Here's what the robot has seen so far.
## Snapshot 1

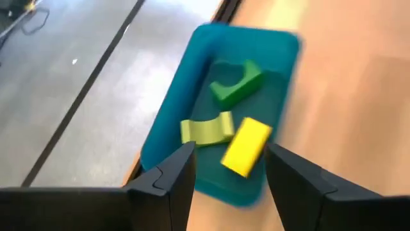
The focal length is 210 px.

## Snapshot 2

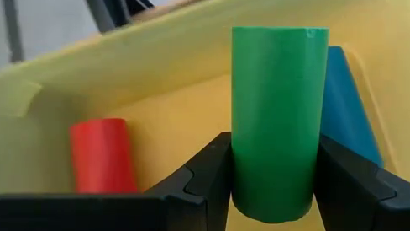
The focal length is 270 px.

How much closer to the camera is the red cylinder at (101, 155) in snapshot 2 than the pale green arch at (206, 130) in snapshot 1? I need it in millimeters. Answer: 103 millimetres.
